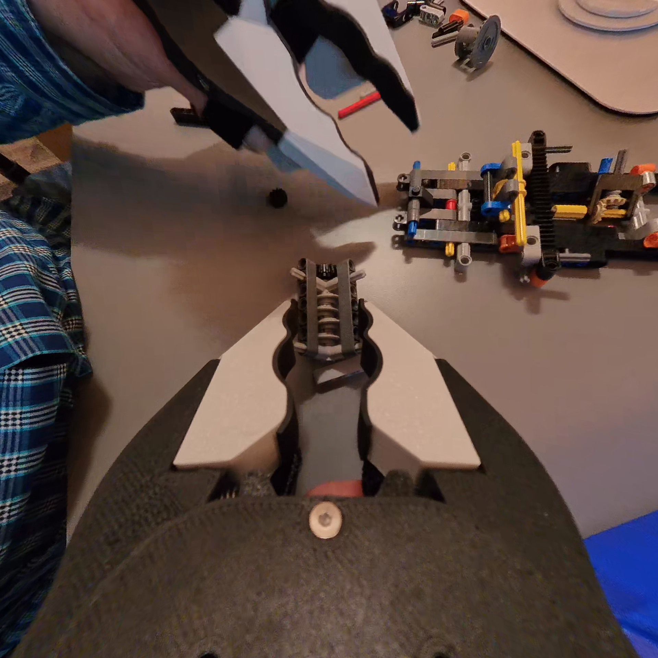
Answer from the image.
> does the spot at column 477, row 109 sit closer to the lens than the spot at column 501, row 388 does
A: Yes B: No
B
> I need to know if the spot at column 489, row 43 is closer than 100 mm to the camera.
A: Yes B: No
B
> Estimate depth: the spot at column 143, row 537.
A: 50 mm B: 108 mm
A
> If I'm looking through this camera, how far away is the spot at column 32, row 555?
A: 104 mm B: 240 mm C: 158 mm
C
